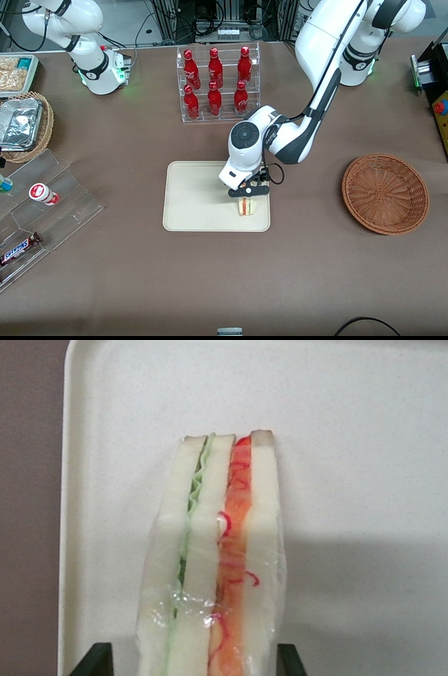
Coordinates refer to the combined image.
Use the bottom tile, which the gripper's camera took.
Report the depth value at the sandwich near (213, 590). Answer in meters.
Roughly 0.132 metres.
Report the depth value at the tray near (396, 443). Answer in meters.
Roughly 0.198 metres.
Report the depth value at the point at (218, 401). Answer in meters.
Roughly 0.199 metres.
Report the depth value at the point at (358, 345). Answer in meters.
Roughly 0.196 metres.
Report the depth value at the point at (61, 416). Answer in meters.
Roughly 0.207 metres.
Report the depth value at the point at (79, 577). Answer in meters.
Roughly 0.206 metres.
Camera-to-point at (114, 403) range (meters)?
About 0.201 metres.
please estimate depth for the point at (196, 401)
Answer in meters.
I'd estimate 0.200 metres.
